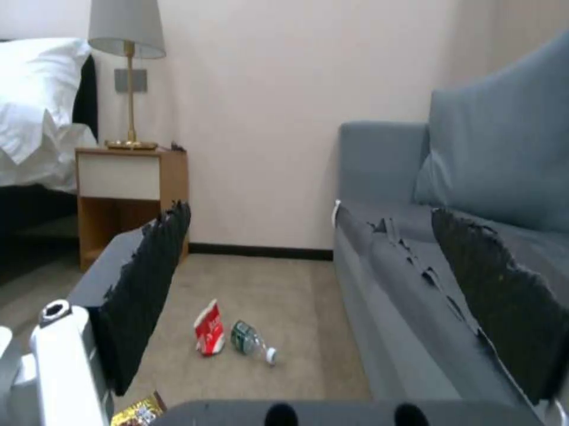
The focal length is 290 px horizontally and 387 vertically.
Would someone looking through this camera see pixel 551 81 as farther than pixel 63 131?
No

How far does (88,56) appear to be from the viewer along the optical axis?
59.69 inches

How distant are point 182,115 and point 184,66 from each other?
0.195 metres

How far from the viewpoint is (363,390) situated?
0.778 m

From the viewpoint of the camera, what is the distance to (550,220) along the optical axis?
846 mm

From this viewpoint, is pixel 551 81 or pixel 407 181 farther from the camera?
pixel 407 181

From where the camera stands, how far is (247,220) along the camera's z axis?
1.643 m

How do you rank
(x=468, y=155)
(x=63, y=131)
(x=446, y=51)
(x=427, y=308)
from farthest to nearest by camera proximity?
1. (x=446, y=51)
2. (x=63, y=131)
3. (x=468, y=155)
4. (x=427, y=308)

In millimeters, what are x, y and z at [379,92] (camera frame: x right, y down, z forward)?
(502, -492, 1539)

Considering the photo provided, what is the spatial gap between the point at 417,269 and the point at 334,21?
128.0 centimetres

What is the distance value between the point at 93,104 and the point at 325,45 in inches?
50.42

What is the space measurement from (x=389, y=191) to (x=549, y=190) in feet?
2.069

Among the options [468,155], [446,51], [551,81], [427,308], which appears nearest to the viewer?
[427,308]

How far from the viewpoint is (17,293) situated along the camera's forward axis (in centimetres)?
114.4

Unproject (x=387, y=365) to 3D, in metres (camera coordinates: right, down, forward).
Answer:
(0.190, 0.210, 0.533)

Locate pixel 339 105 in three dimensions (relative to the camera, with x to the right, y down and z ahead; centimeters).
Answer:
(29.2, -44.6, 155.6)

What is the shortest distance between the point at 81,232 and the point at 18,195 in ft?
0.848

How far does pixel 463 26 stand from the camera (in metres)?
1.477

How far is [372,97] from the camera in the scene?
1543 millimetres

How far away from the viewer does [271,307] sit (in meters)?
1.153

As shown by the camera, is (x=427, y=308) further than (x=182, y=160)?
No

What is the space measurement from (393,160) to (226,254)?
97.9 centimetres

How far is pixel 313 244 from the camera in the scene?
1.650 meters
